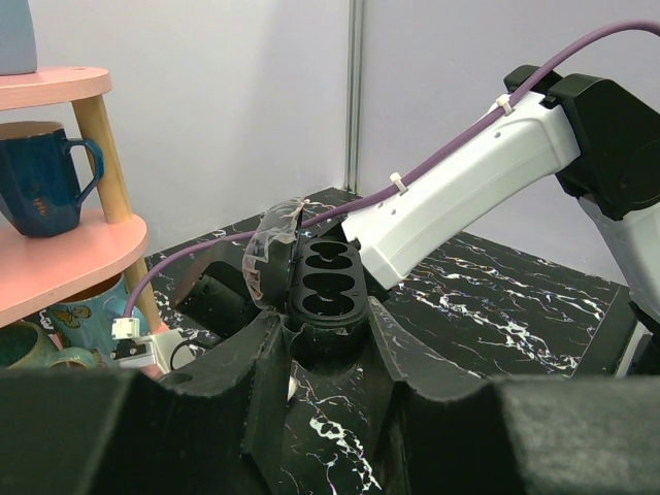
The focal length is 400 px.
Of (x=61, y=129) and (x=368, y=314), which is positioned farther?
(x=61, y=129)

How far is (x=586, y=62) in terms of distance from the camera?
682 millimetres

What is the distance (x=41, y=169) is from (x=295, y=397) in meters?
0.371

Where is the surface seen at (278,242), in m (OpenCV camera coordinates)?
(-0.014, -0.002, 0.109)

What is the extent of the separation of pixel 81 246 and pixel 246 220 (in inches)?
20.45

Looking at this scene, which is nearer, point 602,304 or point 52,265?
point 52,265

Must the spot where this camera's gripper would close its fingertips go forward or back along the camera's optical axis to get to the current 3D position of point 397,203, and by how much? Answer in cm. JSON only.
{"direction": "forward", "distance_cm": 16.3}

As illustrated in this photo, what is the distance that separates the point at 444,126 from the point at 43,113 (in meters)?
0.752

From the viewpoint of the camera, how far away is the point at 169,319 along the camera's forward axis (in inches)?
24.38

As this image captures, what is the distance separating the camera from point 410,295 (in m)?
0.680

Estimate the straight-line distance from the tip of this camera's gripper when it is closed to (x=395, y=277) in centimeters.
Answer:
17.8

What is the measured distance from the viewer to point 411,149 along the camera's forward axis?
3.218ft

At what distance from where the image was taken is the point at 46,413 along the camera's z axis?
32 millimetres

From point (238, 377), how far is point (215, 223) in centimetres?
84.5

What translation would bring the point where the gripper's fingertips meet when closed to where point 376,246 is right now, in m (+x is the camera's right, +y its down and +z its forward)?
(0.036, -0.023, 0.158)

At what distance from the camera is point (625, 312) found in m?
0.642

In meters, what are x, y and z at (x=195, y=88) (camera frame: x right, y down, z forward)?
(-0.251, -0.301, 0.736)

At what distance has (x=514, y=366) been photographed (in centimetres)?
53.9

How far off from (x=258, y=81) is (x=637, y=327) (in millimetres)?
808

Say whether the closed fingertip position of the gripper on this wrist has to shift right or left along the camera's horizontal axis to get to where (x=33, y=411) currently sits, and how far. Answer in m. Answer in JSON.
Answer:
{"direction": "left", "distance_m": 0.022}

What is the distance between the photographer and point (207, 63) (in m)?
0.735

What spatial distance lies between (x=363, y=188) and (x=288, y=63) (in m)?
0.400

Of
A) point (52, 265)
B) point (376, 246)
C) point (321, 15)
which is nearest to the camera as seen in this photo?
point (376, 246)

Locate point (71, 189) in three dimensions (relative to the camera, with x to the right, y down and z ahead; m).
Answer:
(-0.282, -0.068, 0.433)

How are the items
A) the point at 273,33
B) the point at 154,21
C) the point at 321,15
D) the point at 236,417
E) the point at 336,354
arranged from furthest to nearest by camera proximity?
1. the point at 321,15
2. the point at 273,33
3. the point at 154,21
4. the point at 336,354
5. the point at 236,417

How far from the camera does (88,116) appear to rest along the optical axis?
40.3 centimetres

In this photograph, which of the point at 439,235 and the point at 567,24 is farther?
the point at 567,24
